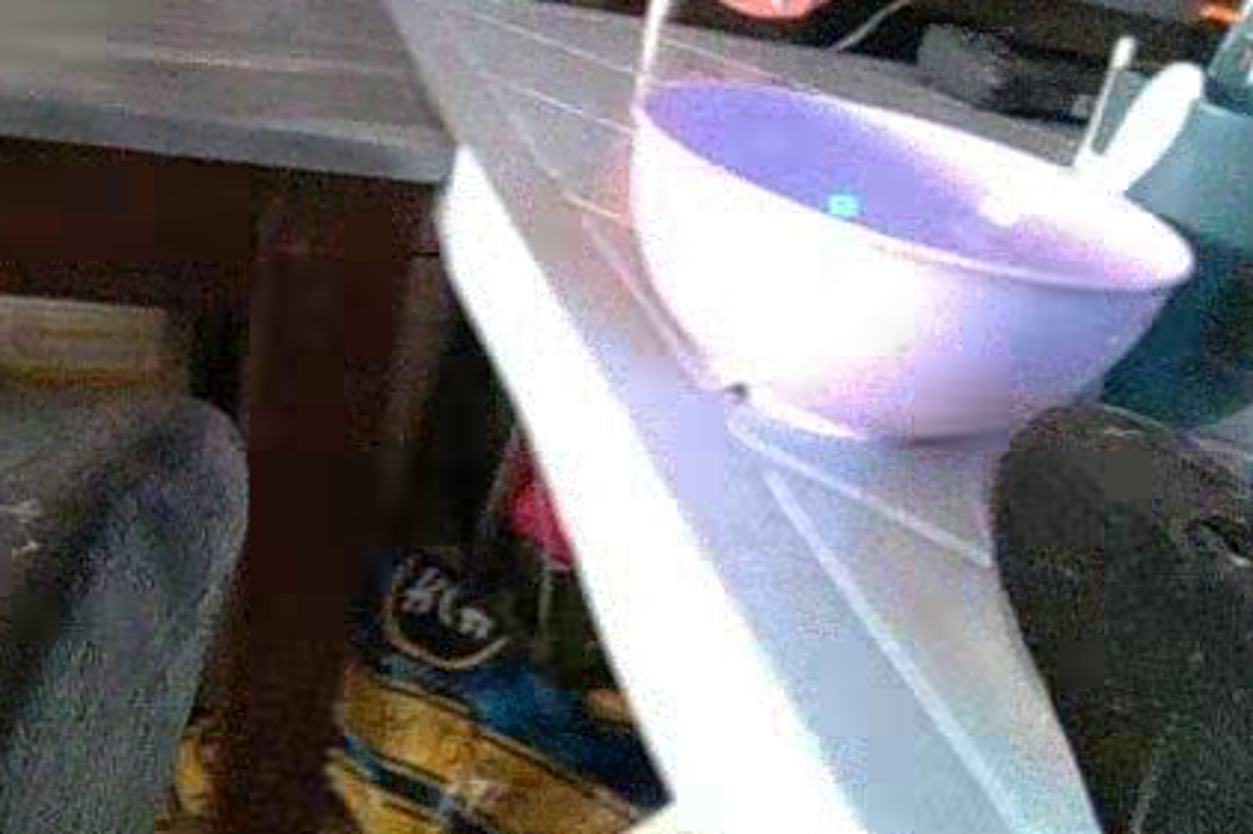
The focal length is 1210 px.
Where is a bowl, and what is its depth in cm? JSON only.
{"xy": [901, 277], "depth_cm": 24.8}
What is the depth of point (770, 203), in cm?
25.0
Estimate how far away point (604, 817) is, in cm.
83.7
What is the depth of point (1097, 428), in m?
0.090
